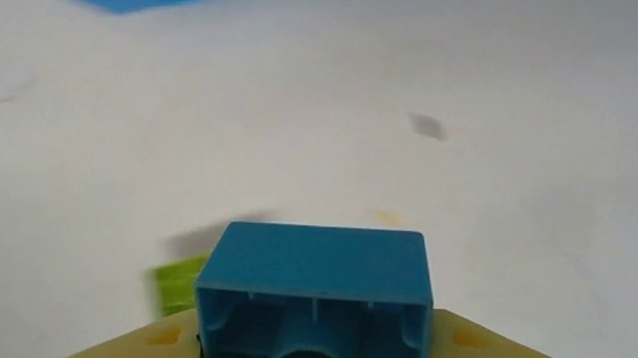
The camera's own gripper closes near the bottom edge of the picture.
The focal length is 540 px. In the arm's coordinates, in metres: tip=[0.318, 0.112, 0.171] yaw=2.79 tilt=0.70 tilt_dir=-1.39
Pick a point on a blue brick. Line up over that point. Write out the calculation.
Blue brick: pixel (312, 293)
Spot straight below the gripper: (314, 340)
Gap right in the image ≈ 0.009 m
Gap up in the image ≈ 0.012 m
Image right, in the arm's axes = (cos(yaw), sin(yaw)) = (cos(2.79), sin(2.79)) = (-0.939, 0.344)
Image up, in the arm's axes = (-sin(yaw), cos(yaw)) = (-0.344, -0.939)
Move = gap right × image right + gap up × image up = 0.009 × (-0.939, 0.344) + 0.012 × (-0.344, -0.939) = (-0.013, -0.008) m
Target = tip + move = (0.318, 0.112) + (-0.013, -0.008) = (0.305, 0.104) m
Distance to move = √((-0.013)² + (-0.008)²) = 0.015 m
Lined up before the move (within 0.02 m)? 0.015 < 0.02, so yes
